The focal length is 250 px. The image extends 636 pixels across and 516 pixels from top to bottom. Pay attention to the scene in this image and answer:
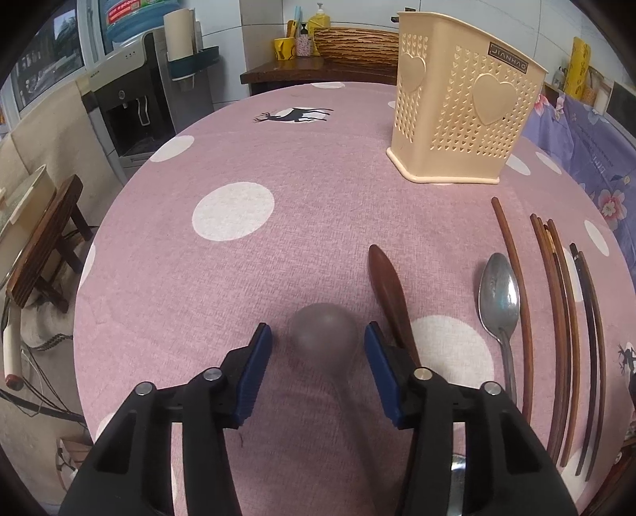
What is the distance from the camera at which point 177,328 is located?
0.125 metres

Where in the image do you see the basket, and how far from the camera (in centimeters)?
(461, 119), 14.5 centimeters

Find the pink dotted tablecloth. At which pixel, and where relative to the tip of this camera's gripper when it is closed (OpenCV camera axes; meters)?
[318,198], offset (0.000, -0.087, 0.054)

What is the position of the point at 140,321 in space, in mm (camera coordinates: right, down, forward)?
(-118, 37, 126)

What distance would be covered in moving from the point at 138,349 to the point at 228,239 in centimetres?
9.8

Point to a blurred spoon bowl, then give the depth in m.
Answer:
(324, 330), 0.126 m

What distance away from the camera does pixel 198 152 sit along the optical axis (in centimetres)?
24.3

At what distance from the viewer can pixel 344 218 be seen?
6.79 inches

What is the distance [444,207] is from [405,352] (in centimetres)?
14.3

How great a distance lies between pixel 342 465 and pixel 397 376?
0.058m

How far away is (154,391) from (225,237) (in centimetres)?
12.2

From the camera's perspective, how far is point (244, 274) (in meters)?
0.146

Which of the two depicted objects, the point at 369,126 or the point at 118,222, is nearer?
the point at 118,222

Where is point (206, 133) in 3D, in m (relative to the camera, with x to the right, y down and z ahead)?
(-0.156, -0.185, 0.276)

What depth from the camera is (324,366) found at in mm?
115

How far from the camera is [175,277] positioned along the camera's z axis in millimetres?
145

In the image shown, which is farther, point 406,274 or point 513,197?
point 513,197

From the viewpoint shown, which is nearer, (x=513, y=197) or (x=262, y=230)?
(x=262, y=230)

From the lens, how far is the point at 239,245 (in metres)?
0.160

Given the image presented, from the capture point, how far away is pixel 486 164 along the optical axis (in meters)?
0.187
